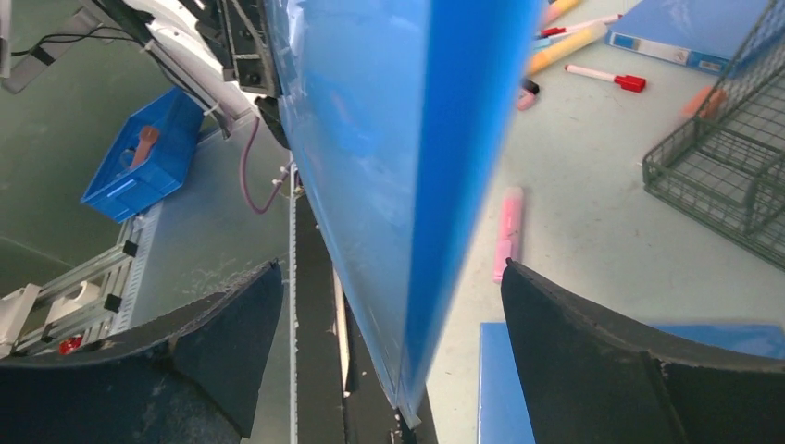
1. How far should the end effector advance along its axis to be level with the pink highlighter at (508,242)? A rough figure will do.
Approx. 17 centimetres
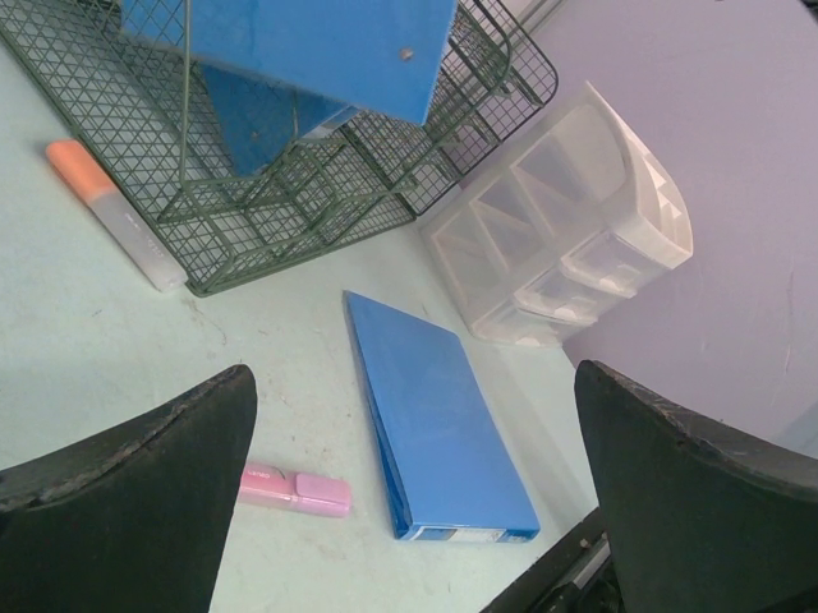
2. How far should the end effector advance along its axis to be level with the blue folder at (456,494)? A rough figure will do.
Approx. 8 centimetres
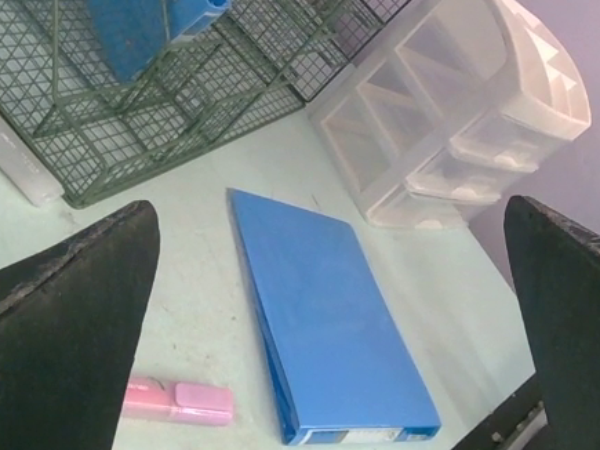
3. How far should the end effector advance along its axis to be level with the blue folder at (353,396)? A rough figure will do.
Approx. 6 centimetres
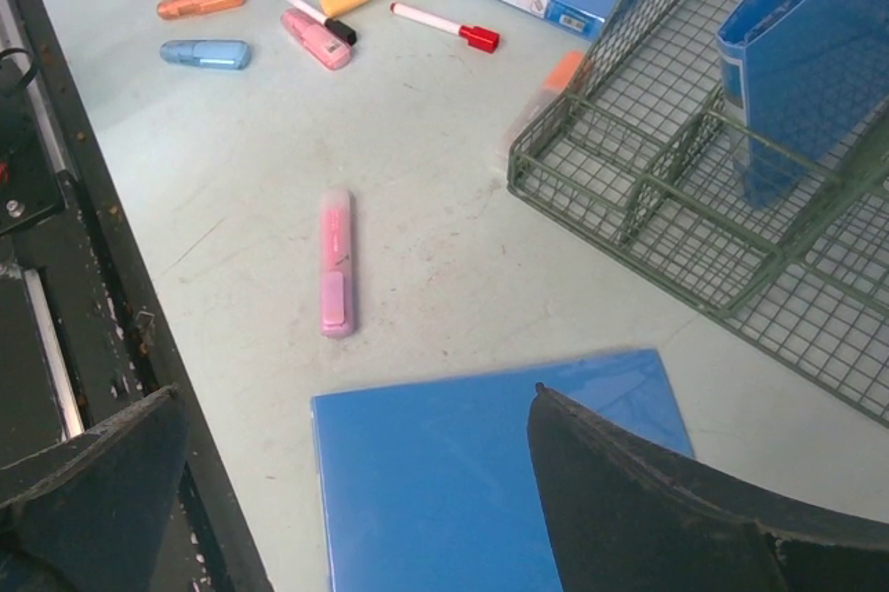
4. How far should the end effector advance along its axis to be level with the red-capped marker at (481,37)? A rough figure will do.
Approx. 42 centimetres
